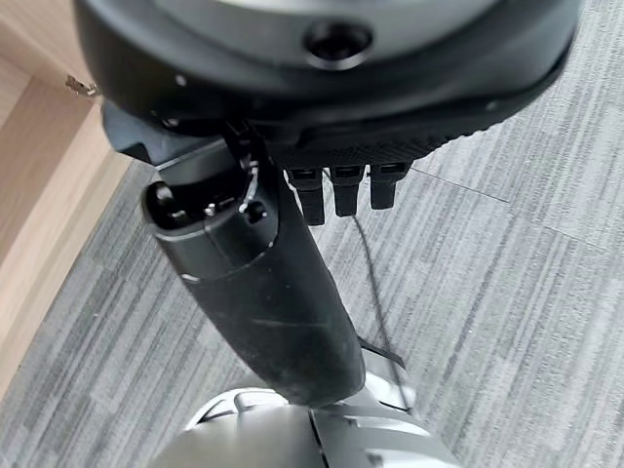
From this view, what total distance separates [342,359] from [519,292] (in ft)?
1.620

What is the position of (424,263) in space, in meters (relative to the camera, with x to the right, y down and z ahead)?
(0.199, 0.036, 0.515)

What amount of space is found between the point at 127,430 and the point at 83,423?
10.4cm

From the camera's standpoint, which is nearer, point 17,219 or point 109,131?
point 109,131

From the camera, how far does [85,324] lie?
2.068ft

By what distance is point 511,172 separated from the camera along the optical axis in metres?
0.515

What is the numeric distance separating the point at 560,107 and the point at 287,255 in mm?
676

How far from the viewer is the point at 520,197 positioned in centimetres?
50.4

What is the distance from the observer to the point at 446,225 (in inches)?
20.45

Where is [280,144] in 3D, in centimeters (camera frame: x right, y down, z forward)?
(-0.6, -2.0, 6.1)

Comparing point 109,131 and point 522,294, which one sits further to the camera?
point 522,294

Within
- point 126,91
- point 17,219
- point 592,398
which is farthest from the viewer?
point 17,219

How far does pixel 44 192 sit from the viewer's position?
0.602m

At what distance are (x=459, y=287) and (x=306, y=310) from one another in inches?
18.99

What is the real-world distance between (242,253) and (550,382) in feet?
1.896

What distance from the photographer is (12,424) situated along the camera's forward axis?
0.620 meters

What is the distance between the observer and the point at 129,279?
63.0cm

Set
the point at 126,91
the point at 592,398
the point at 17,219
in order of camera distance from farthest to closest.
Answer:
the point at 17,219 → the point at 592,398 → the point at 126,91

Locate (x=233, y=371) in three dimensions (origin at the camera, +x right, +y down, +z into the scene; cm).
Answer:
(-14.6, 24.3, 55.4)

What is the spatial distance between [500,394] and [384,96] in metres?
0.565

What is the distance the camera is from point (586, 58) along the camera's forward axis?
0.528m

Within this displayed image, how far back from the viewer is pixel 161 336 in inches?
23.35

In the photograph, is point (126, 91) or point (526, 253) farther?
point (526, 253)
